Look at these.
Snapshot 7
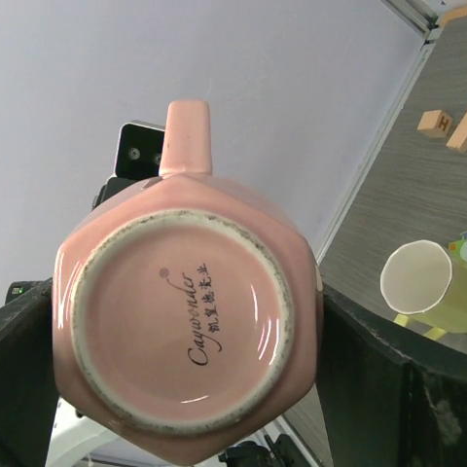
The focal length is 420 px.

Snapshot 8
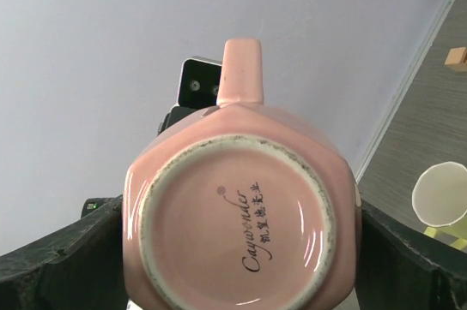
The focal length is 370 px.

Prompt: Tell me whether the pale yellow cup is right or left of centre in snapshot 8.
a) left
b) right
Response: b) right

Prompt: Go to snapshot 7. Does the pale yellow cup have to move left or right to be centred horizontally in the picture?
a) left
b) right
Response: a) left

